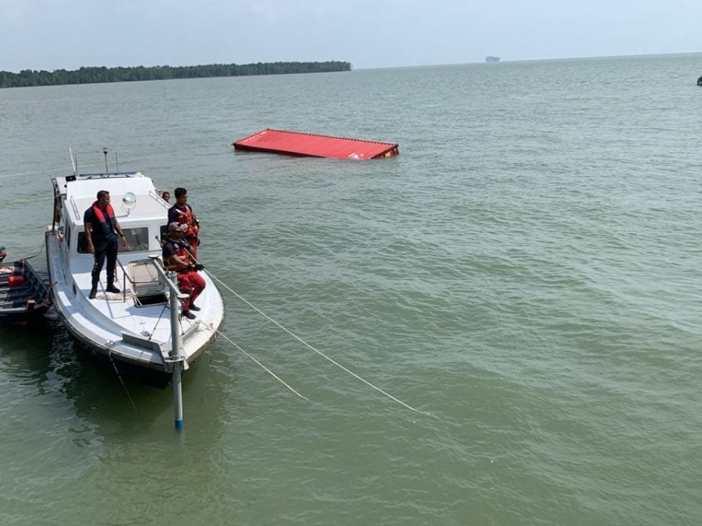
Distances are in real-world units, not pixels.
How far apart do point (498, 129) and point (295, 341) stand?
41.7 metres

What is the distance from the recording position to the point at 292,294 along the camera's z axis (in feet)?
61.1

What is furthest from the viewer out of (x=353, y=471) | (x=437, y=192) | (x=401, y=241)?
(x=437, y=192)

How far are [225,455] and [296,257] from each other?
11051mm

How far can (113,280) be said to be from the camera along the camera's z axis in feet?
46.9

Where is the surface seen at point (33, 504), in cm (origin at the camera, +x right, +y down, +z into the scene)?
(-503, 384, 1033)

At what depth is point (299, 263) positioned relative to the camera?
21330 millimetres

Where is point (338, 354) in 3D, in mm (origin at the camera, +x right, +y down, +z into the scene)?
(-297, 2109, 14980)

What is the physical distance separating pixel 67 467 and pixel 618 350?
11607 millimetres

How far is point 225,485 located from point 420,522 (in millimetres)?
3292

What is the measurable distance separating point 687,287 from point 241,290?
41.5ft

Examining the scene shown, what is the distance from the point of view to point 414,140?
49.0 m

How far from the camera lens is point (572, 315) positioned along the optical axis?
1646 cm

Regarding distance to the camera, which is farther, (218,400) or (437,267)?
(437,267)

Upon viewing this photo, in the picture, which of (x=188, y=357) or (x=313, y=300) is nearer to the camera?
(x=188, y=357)

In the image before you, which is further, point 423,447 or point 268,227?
point 268,227

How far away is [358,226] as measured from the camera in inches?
1003

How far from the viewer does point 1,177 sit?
1494 inches

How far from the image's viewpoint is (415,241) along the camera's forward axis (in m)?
23.0

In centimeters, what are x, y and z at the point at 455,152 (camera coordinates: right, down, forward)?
(687, -726, 4237)

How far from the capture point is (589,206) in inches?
1059

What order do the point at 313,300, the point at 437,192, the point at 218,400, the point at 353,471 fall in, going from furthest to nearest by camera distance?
the point at 437,192, the point at 313,300, the point at 218,400, the point at 353,471

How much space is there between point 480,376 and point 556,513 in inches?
160
